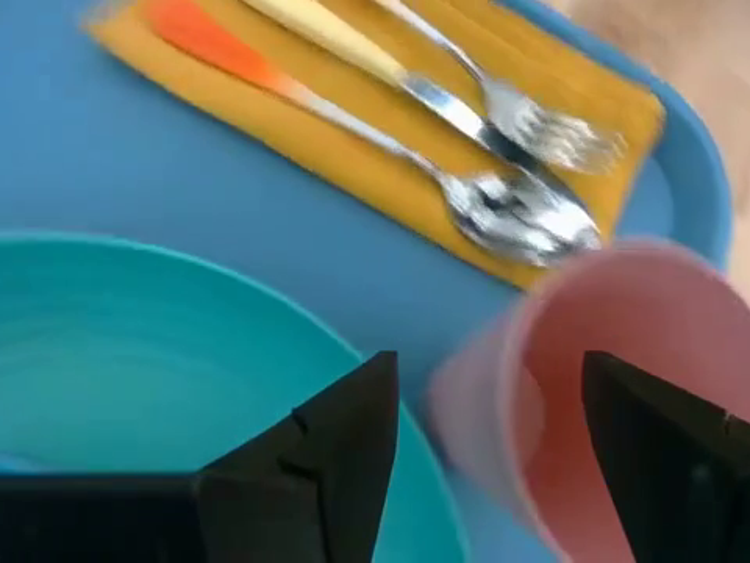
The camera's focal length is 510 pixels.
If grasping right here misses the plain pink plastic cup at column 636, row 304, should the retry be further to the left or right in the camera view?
Right.

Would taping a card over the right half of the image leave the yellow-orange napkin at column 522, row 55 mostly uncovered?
No.

